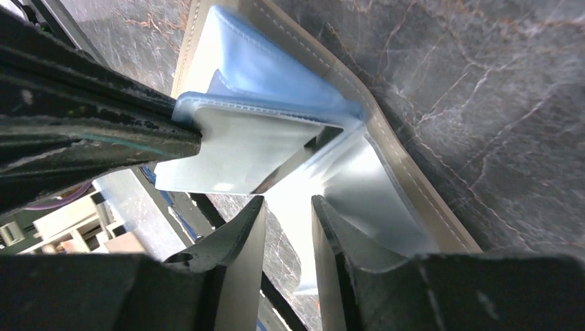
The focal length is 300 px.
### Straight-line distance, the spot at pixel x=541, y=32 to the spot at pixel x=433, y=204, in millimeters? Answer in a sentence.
The estimated distance from the spot at pixel x=433, y=204 to the spot at pixel x=541, y=32 is 61 millimeters.

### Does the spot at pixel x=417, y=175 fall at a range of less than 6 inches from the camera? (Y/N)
Y

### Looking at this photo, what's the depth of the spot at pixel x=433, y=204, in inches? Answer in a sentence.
Relative to the camera, the spot at pixel x=433, y=204 sits at a depth of 4.3 inches.

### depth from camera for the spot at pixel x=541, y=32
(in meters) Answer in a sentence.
The distance from the camera to the spot at pixel x=541, y=32 is 0.072 meters.

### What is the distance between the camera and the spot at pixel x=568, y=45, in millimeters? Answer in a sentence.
From where the picture was taken, the spot at pixel x=568, y=45 is about 70 millimeters away.

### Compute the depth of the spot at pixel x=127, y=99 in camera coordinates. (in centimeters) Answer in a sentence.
The camera is separated from the spot at pixel x=127, y=99 by 8.1 centimeters.

